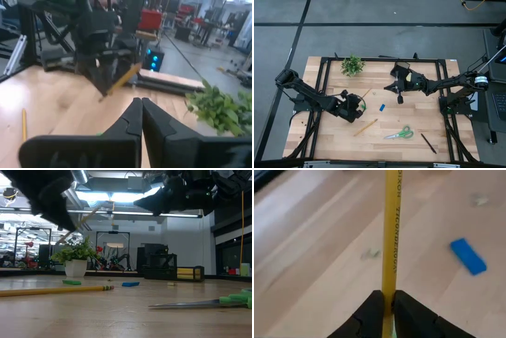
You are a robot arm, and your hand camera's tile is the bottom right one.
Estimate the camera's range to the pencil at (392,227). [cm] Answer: 9.2 centimeters.
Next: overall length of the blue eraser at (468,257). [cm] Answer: 5.3 centimeters.
